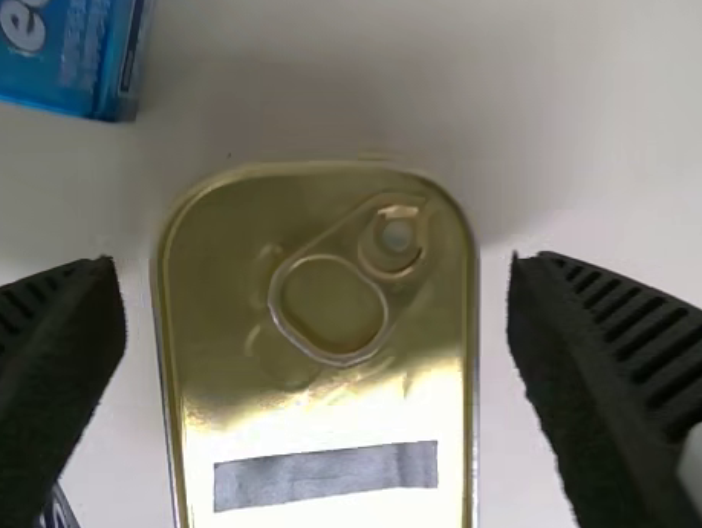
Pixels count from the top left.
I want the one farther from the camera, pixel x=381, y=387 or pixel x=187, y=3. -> pixel x=187, y=3
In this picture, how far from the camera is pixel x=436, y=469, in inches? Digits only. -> 4.6
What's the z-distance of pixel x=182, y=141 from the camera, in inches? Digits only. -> 5.7
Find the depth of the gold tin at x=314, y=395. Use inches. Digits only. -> 4.4
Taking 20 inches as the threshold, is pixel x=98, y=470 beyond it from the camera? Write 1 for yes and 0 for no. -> 0
